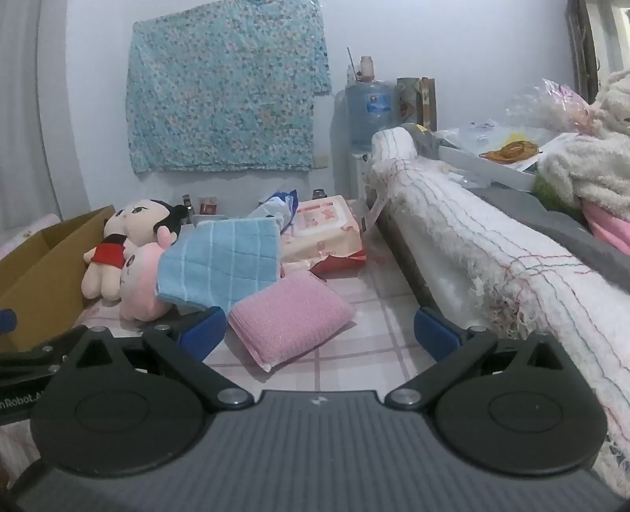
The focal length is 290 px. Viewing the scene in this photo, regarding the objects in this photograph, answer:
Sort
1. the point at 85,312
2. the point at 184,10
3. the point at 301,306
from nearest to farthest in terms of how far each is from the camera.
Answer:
the point at 301,306
the point at 85,312
the point at 184,10

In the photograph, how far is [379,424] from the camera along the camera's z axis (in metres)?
0.046

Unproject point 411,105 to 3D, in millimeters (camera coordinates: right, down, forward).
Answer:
(549, -791, 1553)

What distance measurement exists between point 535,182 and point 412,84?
148.4 cm

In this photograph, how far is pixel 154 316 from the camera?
1.079 ft

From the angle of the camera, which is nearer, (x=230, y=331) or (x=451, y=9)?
(x=230, y=331)

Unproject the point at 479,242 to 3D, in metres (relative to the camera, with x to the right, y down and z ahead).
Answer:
(0.135, 0.006, 0.218)

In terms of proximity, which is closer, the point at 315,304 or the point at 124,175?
the point at 315,304

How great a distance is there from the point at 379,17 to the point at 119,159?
6.265 feet

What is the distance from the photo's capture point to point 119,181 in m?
1.428

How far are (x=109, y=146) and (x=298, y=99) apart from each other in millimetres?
1232

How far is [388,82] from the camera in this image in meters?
1.552

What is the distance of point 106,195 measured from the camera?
130.4cm

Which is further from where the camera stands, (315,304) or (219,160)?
(219,160)

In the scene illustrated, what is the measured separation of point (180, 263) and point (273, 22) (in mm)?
1772

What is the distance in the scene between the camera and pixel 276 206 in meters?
0.429

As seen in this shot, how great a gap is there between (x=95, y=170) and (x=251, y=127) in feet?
3.327

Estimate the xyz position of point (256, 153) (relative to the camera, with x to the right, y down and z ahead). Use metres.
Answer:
(-0.414, -0.531, 1.755)

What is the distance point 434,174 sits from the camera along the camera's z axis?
36.5cm

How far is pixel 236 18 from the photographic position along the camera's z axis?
1391 mm

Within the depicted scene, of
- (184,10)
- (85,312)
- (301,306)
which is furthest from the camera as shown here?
(184,10)

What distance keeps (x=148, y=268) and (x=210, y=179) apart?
159.8cm

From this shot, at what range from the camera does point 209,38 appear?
143.3 centimetres
